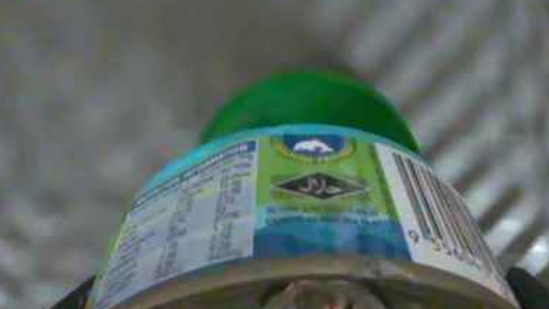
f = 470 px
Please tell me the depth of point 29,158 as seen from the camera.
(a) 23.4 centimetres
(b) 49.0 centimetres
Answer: a
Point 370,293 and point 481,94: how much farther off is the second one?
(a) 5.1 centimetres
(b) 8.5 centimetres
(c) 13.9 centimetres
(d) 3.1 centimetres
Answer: c
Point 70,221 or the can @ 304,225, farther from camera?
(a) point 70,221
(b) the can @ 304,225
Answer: a
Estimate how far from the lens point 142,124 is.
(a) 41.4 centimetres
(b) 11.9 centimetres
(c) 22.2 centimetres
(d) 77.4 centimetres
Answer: c
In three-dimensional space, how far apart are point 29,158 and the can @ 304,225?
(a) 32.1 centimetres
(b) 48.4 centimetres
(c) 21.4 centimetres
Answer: c
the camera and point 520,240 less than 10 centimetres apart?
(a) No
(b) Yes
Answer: a
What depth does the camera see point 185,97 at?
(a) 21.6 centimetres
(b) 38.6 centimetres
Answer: a
